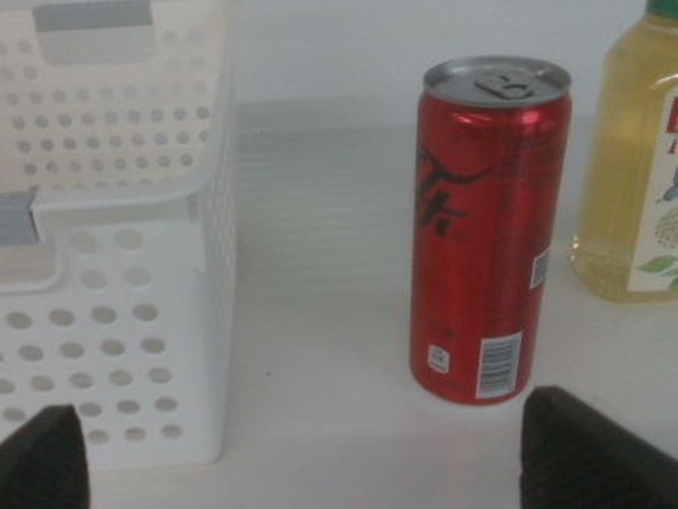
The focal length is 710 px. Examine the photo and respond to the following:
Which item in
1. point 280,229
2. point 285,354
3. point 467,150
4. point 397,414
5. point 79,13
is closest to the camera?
point 467,150

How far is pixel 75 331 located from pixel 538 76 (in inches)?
7.58

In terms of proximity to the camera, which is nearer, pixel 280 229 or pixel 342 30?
pixel 280 229

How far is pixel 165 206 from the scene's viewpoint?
22.2 cm

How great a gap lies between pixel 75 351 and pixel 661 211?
285mm

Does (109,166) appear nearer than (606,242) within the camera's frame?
No

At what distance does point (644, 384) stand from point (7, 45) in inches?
15.73

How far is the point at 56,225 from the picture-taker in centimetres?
22.0

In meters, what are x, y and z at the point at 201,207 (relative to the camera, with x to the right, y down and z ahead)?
(-0.045, -0.015, 0.230)

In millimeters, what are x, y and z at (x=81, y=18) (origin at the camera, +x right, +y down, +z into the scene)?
(-154, -141, 421)

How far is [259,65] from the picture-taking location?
1.904 ft

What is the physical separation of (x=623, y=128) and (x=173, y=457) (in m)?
0.261

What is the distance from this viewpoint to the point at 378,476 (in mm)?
304

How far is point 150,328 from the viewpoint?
0.253 metres

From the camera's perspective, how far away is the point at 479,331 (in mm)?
304

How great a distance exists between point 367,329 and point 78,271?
194 millimetres

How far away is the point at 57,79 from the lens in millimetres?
435

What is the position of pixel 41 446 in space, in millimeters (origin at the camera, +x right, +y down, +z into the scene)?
(-42, 27, 98)

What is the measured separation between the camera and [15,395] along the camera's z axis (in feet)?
0.876

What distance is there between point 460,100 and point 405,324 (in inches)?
6.65

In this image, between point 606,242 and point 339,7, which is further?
point 339,7

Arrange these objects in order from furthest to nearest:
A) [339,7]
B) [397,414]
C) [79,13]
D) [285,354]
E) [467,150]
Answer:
[339,7] > [79,13] > [285,354] > [397,414] > [467,150]

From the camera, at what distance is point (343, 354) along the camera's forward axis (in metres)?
0.376
